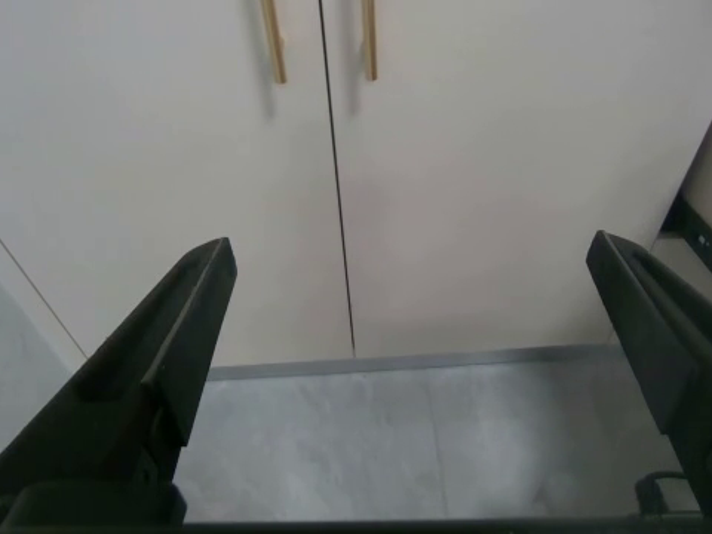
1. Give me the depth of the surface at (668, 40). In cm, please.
44.6
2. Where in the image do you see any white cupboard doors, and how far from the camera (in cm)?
(497, 149), 52.4 centimetres
